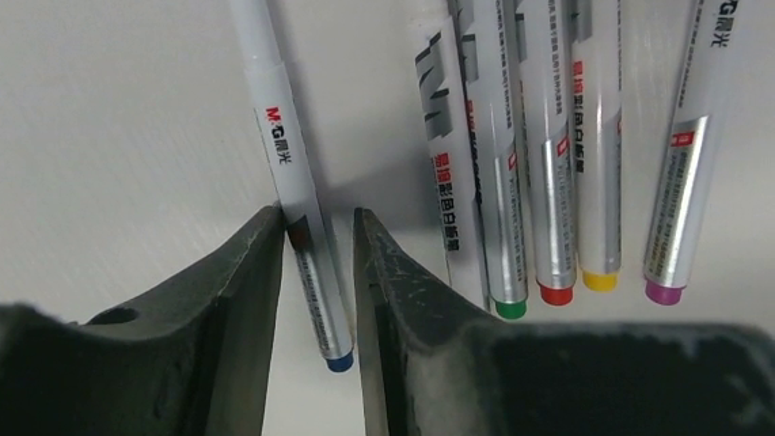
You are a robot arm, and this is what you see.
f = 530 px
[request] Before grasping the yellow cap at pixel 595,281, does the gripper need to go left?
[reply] no
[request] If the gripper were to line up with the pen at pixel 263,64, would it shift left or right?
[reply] left
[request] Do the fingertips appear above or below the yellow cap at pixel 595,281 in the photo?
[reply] above
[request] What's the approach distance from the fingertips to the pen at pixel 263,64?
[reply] 0.017 m
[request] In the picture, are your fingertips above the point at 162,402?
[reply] yes
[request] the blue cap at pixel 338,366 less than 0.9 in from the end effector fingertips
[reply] no
